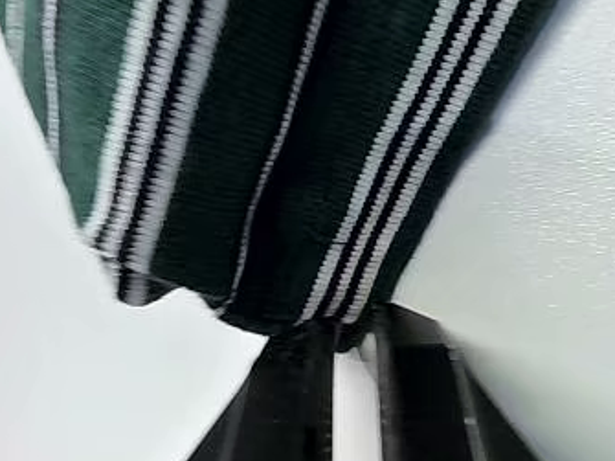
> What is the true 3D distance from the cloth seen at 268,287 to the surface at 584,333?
The distance is about 5.0 cm.
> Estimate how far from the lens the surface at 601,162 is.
The depth is 7.9 cm.
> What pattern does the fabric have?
It is dark green with light grey or white stripes, some of them grouped in threes.
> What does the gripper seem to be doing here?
It seems to be gripping or picking up a piece of fabric by its edge.
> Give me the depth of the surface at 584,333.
7.9 cm, roughly.
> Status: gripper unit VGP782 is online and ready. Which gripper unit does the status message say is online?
The status message says unit VGP782 is online.
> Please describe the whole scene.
A dark green striped piece of fabric hangs over or lies on a plain white surface, reaching in from the top of the photo. Black gripper fingers at the bottom meet the lower edge of the fabric.
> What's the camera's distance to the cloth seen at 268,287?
9.6 cm.
